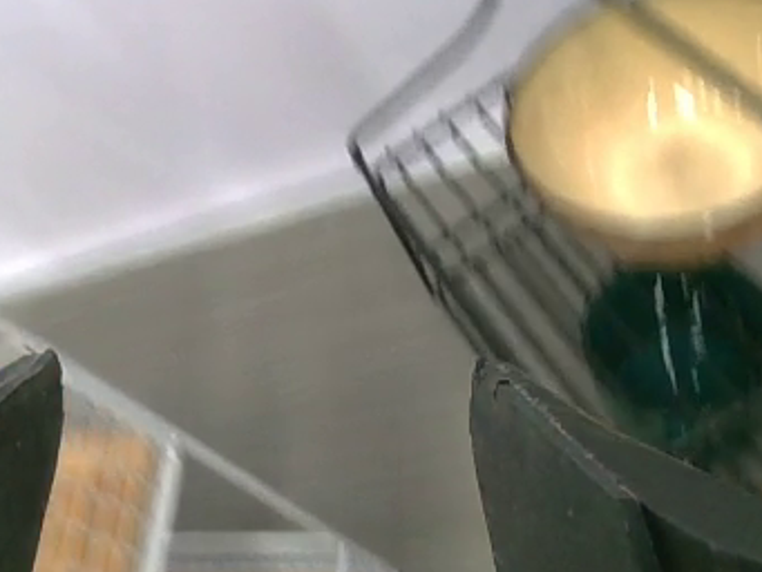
**Question:** Give the pixel coordinates of the cream bowl.
**Answer:** (680,117)

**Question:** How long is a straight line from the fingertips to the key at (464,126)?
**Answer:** Can't see any key.

